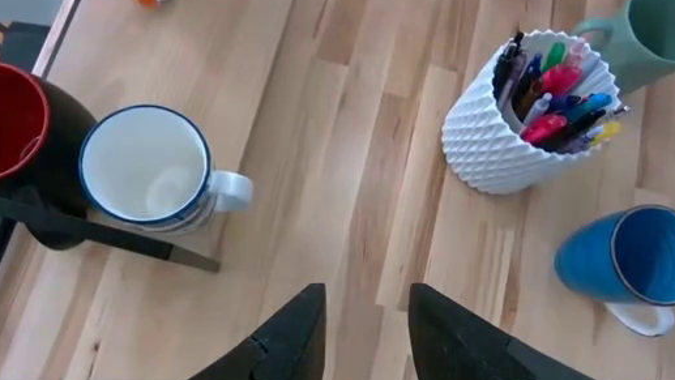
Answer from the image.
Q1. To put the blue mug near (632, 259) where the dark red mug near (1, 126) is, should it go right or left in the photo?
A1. Left.

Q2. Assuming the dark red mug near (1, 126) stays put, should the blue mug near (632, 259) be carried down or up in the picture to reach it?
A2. Up.

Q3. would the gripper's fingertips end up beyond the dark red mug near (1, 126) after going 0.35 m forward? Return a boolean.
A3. True

